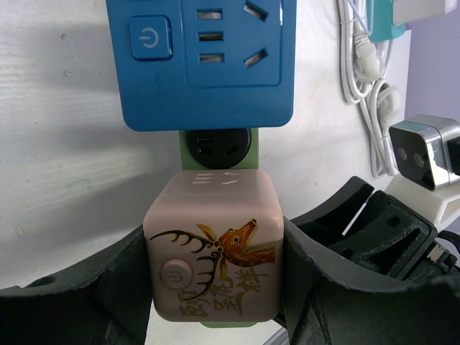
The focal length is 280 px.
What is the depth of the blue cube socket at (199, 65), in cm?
10.1
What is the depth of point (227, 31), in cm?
9.8
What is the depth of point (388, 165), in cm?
42.4
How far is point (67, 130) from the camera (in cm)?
15.5
